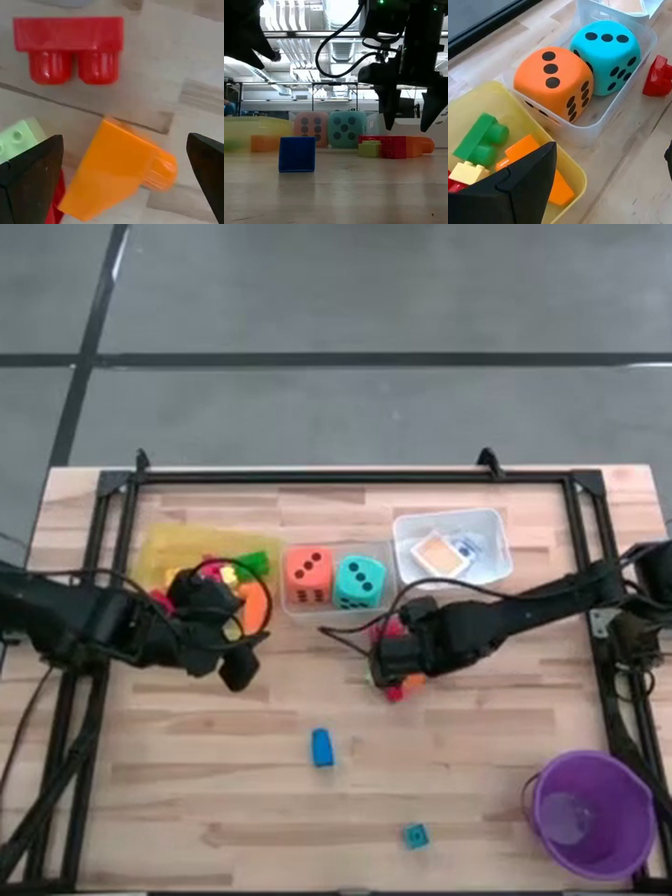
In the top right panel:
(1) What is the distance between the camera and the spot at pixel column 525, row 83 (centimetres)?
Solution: 24.5 centimetres
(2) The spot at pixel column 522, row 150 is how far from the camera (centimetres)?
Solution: 25.5 centimetres
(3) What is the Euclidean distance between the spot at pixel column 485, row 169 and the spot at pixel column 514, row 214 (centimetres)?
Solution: 20.9 centimetres
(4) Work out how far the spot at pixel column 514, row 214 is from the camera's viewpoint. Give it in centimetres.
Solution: 6.5 centimetres
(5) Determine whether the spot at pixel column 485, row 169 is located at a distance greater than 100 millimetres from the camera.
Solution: yes
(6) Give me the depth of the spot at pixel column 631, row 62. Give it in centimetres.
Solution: 27.5 centimetres
